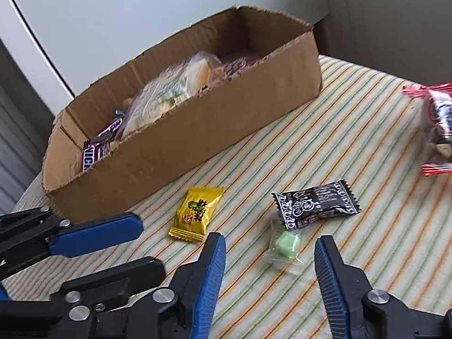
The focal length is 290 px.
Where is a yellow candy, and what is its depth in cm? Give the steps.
Pixel: (194, 214)
Edges: (181, 205), (211, 218)
Apparent size = sqrt((211 - 181)^2 + (218 - 205)^2) = 33 px
Actual size ≈ 2.3 cm
Depth = focal length * actual size / apparent size = 290 * 2.3 / 33 = 20.2 cm
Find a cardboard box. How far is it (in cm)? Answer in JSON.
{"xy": [235, 107], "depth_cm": 21.1}
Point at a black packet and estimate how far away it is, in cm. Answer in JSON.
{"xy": [300, 208], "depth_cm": 17.4}
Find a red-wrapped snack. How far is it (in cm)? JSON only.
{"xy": [444, 122], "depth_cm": 16.4}
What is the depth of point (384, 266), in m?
0.147
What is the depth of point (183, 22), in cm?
42.5
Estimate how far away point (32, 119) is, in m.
0.395
